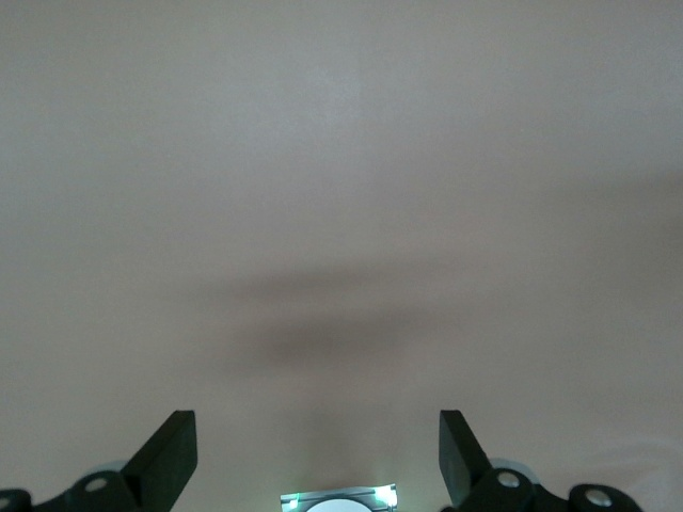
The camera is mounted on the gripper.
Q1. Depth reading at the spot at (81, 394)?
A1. about 62.5 centimeters

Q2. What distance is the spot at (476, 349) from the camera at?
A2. about 63.8 centimeters

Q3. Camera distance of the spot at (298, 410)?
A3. about 64.7 centimeters

